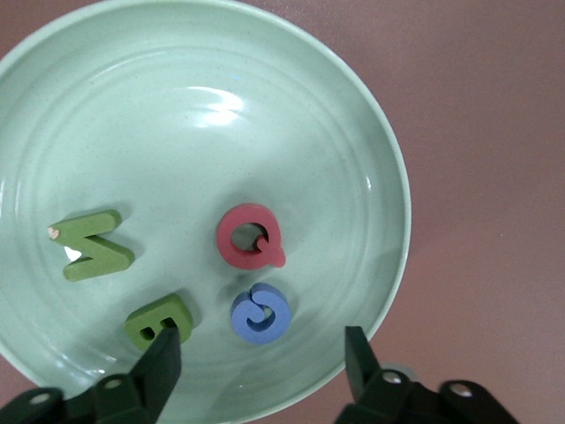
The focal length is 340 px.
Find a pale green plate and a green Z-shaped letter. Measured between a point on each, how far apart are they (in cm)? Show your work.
Pale green plate: pixel (169, 114), depth ≈ 15.7 cm
Green Z-shaped letter: pixel (102, 258), depth ≈ 16.4 cm
Gap in the image plane ≈ 7.6 cm
Depth gap = 16.4 - 15.7 = 0.7 cm
Total distance = √(gap in the image plane² + depth gap²) = √(7.6² + 0.7²) = 7.6 cm
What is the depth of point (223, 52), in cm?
14.7
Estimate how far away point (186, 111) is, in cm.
15.8
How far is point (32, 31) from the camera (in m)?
0.15
